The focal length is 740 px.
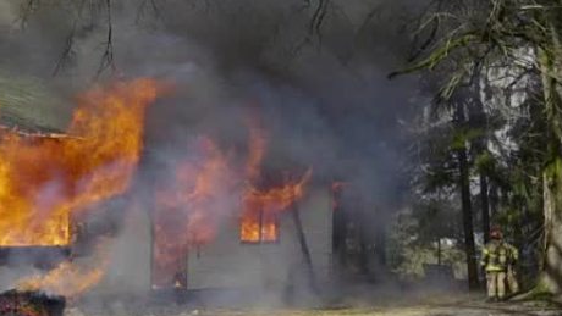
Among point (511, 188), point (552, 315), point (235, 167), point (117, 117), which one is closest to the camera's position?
point (552, 315)

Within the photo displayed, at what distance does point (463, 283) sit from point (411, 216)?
8114 mm

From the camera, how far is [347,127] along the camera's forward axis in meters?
18.5

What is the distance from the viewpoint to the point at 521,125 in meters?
19.5

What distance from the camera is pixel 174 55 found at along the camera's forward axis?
577 inches

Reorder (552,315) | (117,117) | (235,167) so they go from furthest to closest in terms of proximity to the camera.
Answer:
(235,167) → (117,117) → (552,315)

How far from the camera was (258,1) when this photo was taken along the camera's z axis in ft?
55.5

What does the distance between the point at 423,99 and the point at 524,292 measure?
28.5 ft

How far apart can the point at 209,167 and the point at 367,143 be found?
6153mm

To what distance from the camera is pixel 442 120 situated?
22544mm

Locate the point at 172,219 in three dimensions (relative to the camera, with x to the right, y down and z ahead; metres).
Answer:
(-2.11, 1.19, 14.43)

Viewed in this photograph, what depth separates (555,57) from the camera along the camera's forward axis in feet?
39.9

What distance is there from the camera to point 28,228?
37.5 ft

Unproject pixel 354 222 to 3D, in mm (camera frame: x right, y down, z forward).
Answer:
(2268, 1987, 22707)

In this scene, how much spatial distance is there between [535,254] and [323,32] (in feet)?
25.9

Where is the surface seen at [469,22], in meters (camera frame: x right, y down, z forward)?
(2.88, -2.07, 11.41)

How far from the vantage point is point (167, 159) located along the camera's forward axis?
13.5 m

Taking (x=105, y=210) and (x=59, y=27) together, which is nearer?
(x=105, y=210)

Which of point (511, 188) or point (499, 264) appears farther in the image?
point (511, 188)

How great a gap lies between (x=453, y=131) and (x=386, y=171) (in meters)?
2.56

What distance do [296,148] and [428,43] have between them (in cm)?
500

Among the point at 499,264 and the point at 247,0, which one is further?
the point at 247,0

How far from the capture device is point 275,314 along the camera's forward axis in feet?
39.5
